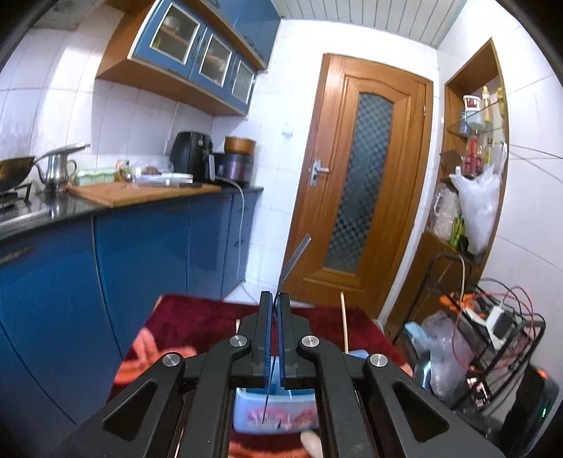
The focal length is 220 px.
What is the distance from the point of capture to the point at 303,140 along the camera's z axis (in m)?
1.403

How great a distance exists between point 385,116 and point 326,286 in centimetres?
129.8

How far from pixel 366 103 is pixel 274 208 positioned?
102.3cm

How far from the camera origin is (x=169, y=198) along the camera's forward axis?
28.17 inches

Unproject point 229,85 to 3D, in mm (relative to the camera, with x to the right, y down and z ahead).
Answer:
(-296, -982, 1094)

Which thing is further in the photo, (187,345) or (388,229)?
(388,229)

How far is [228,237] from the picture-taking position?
1.295 metres

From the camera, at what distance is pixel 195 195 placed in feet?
2.848

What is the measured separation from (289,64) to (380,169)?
1.059m

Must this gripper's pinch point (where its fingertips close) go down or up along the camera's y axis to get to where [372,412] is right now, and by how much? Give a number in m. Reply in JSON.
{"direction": "down", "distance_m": 0.021}

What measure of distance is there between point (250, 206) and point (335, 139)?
2.428ft

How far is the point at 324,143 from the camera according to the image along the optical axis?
1290 millimetres

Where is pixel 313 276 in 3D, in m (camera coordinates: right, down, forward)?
(0.269, 0.255, 1.565)

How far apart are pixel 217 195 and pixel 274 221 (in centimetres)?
63.5

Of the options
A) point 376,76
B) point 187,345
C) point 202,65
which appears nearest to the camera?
point 187,345

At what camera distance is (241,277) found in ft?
5.619

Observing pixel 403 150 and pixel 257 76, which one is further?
pixel 257 76

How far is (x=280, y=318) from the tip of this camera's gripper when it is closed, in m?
0.031

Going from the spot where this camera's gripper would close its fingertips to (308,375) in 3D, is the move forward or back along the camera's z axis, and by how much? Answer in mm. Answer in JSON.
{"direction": "back", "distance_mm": 64}

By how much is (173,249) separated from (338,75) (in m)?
1.479

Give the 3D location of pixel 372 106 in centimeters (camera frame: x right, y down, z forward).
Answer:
(65.1, -90.9, 116.5)

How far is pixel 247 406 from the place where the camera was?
0.193 m

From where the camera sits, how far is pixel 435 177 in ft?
3.706

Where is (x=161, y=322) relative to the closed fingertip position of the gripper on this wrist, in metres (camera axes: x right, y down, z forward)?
(-0.242, 0.136, 0.259)

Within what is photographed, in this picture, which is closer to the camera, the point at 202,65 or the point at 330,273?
the point at 202,65

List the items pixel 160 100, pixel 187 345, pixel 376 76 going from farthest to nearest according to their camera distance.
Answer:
pixel 376 76
pixel 160 100
pixel 187 345

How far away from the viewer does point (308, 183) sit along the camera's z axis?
1.386 m
